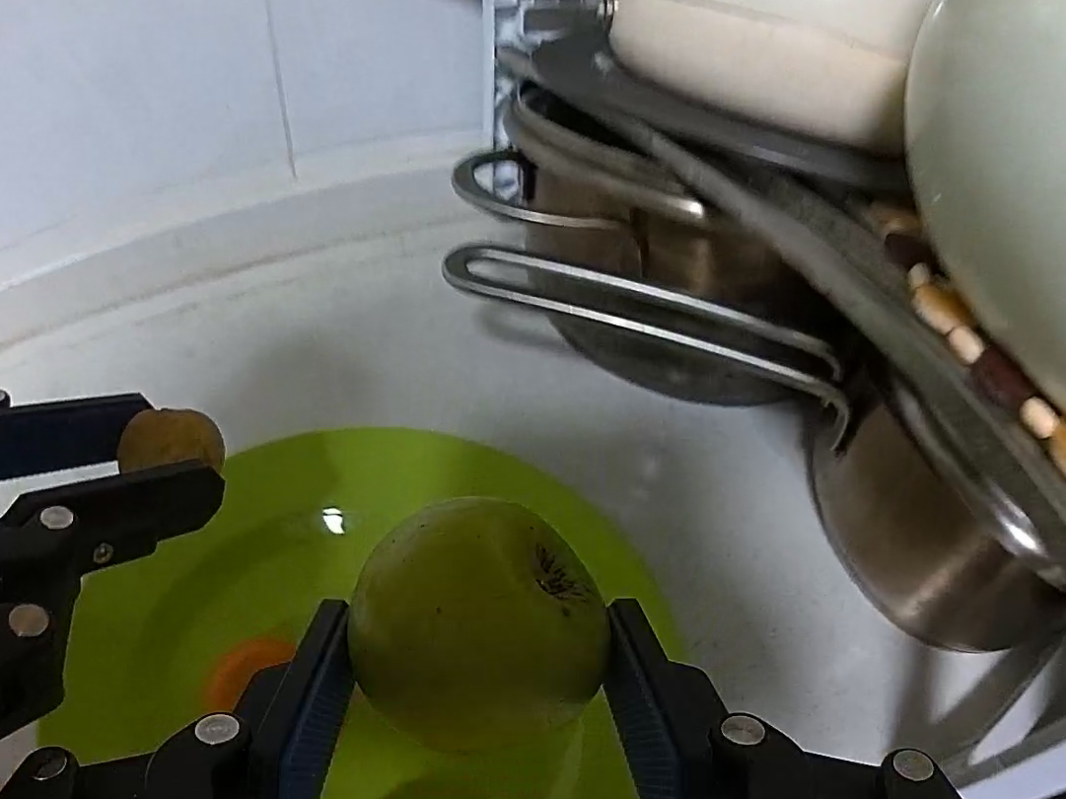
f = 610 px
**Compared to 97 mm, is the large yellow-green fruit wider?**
No.

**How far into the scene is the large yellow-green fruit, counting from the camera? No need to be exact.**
About 90 mm.

